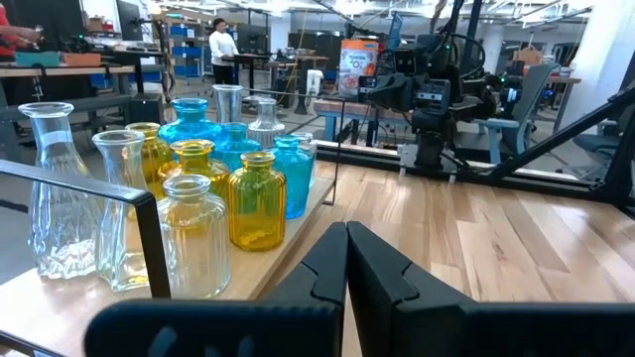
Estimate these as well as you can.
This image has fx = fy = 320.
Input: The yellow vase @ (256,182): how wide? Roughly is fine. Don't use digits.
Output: six centimetres
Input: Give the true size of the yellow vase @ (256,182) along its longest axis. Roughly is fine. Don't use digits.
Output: ten centimetres
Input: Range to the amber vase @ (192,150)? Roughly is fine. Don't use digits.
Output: thirty-three centimetres
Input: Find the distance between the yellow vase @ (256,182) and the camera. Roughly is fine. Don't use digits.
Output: thirty-two centimetres
